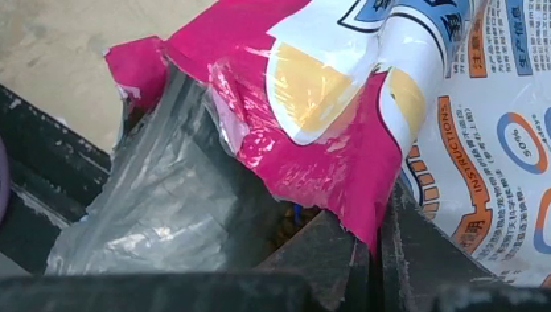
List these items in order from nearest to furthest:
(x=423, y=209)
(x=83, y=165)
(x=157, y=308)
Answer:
(x=157, y=308), (x=423, y=209), (x=83, y=165)

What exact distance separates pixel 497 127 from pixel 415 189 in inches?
1.46

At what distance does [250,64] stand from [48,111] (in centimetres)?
42.2

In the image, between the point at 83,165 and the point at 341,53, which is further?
the point at 83,165

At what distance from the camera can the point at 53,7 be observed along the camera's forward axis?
20.38 inches

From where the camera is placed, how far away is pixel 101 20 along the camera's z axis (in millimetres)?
504

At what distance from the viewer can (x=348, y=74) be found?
125mm

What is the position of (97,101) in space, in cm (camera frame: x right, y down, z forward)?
(-14.3, -4.6, 50.2)

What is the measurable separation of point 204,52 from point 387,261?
0.074 m

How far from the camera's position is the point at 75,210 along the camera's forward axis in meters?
0.498

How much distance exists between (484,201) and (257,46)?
0.235ft

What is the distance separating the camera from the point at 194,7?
0.478 m

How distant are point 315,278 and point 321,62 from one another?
6.1 centimetres

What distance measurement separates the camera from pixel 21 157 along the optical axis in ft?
1.698

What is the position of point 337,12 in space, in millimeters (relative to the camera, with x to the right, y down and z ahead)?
(15, -34, 134)

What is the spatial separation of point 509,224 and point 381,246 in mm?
73

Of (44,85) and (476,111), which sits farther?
(44,85)

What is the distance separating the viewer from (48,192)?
508 mm

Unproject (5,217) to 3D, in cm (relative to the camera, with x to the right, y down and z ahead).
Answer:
(-21.3, 4.8, 51.4)

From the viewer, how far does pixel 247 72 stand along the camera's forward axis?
13.4 centimetres

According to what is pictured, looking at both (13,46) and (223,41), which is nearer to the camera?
(223,41)

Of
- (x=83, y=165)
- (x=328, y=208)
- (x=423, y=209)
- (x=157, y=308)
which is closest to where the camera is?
(x=157, y=308)

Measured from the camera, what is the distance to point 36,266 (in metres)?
0.502
